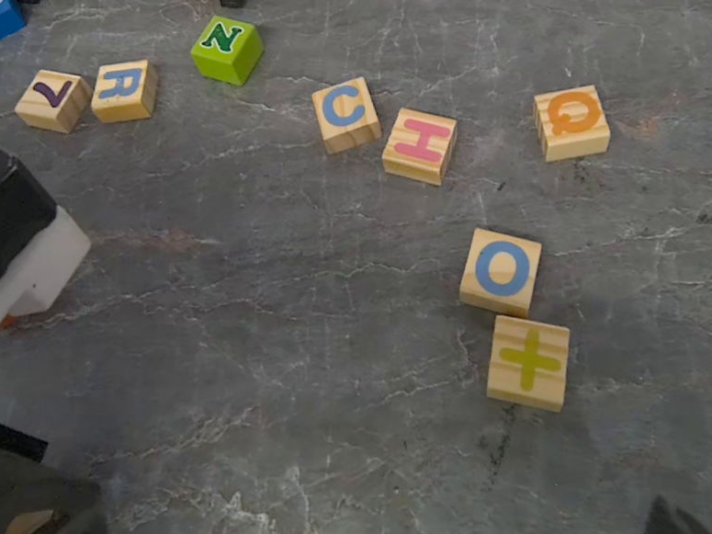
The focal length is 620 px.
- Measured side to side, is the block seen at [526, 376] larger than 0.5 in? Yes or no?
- yes
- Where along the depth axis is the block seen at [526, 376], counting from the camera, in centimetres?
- approximately 24.5 cm
